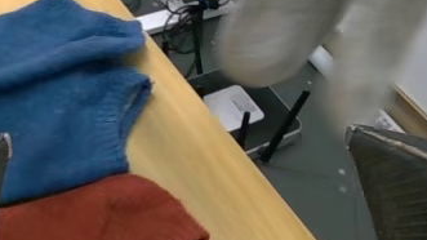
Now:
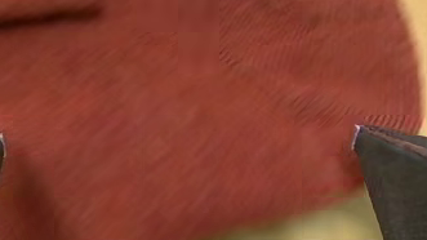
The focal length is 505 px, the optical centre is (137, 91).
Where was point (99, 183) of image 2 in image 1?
out of view
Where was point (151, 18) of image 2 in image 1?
out of view
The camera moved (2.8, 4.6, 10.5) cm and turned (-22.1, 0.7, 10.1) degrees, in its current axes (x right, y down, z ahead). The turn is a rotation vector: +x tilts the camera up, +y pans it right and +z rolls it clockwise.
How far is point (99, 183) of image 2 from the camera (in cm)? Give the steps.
In image 1: out of view, so can't triangulate
Depth by eye ≈ 12.1 cm
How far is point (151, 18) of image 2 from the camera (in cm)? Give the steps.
In image 1: out of view, so can't triangulate
Depth by eye ≈ 14.6 cm
